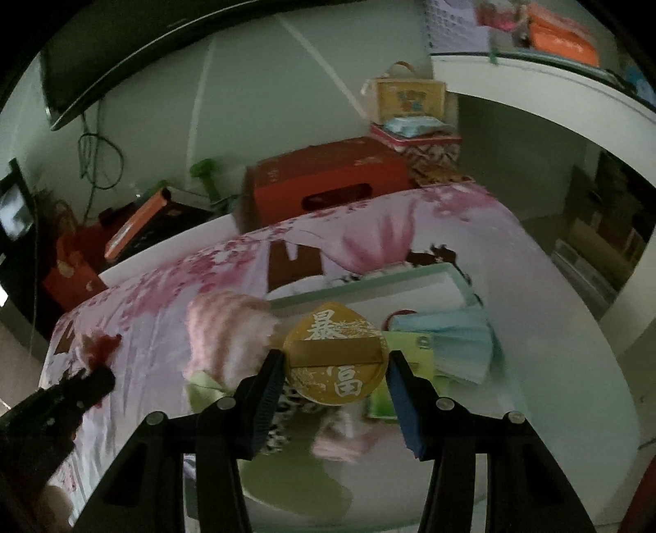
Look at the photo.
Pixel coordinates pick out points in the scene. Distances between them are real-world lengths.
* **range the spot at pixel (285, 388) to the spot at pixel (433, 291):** 194mm.
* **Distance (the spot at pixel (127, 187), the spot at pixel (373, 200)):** 761mm.
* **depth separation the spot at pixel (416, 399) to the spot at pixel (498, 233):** 240mm.
